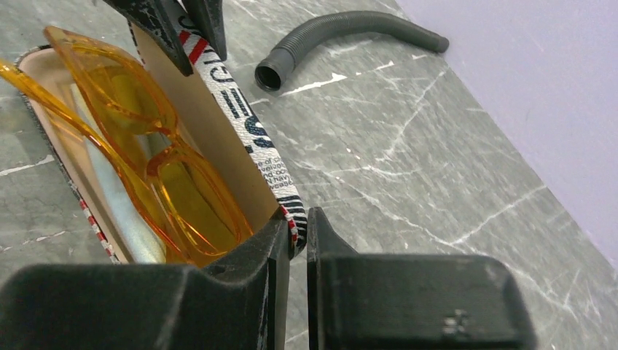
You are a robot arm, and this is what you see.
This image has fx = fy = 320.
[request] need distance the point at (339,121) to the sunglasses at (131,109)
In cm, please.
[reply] Close to 17.7 cm.
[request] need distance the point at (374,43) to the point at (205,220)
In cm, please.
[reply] Close to 34.5 cm.
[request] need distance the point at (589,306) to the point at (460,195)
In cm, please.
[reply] Close to 22.2 cm.
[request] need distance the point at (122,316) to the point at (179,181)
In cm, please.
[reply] Close to 13.8 cm.
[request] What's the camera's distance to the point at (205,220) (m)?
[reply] 0.157 m.
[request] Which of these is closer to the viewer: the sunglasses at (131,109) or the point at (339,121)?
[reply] I'd say the sunglasses at (131,109).
